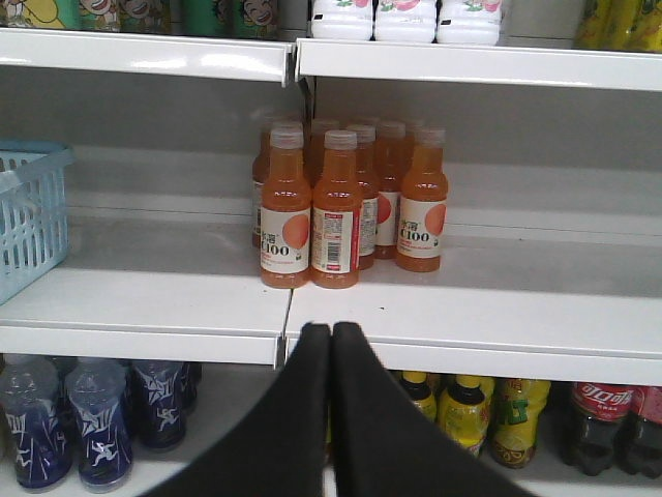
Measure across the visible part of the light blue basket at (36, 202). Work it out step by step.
Physical size ≈ 18.2 cm
Edge pixels: (36, 142), (36, 279)
Size in pixels = 279 - 142 = 137 px
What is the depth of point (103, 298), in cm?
60.7
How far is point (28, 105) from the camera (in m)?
0.813
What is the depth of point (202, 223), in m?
0.861
